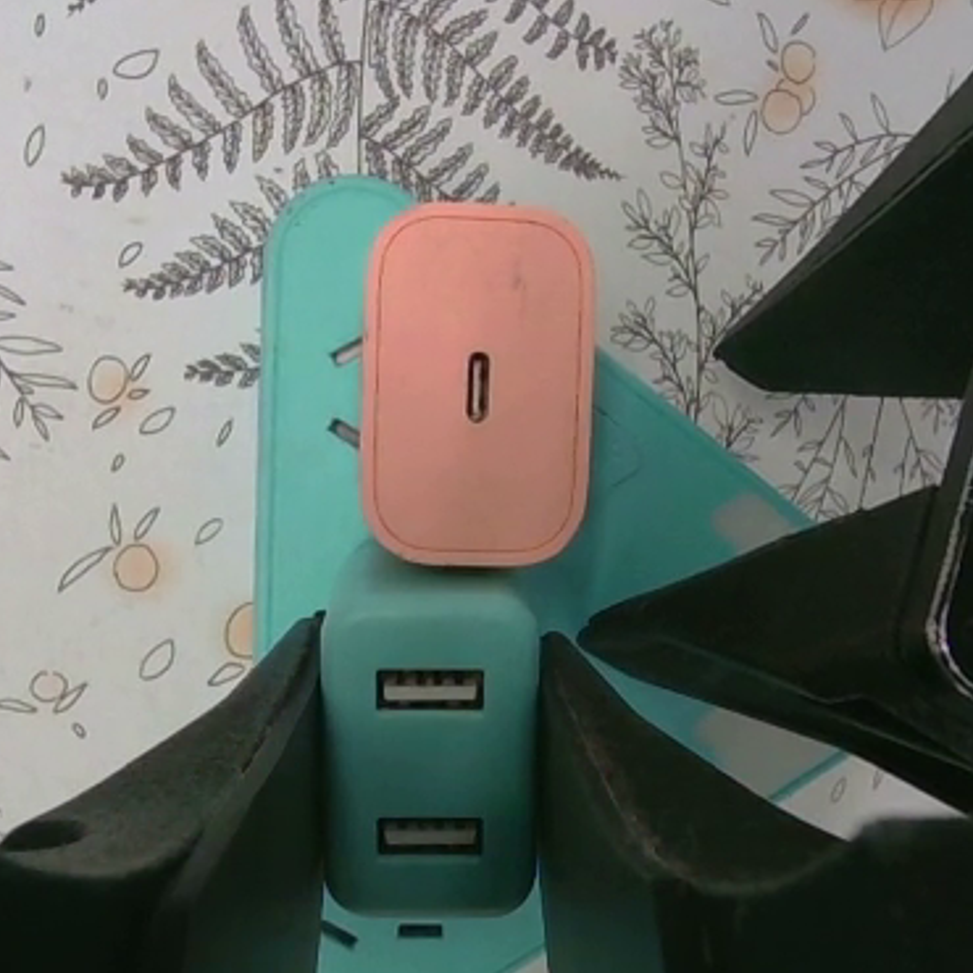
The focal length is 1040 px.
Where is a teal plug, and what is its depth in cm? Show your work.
Location: (429, 798)
Opposite edges: (431, 571), (431, 913)
Size in the image = 913 - 571 = 342 px
Real size ≈ 3.9 cm
Depth = focal length × real size / size in the image = 1040 × 3.9 / 342 = 11.9 cm
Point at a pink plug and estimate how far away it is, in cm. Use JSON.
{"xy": [474, 390], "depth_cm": 12.2}
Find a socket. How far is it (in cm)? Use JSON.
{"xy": [301, 508], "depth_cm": 16.0}
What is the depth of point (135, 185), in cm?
18.0
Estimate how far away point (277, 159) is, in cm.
18.6
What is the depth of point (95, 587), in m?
0.187
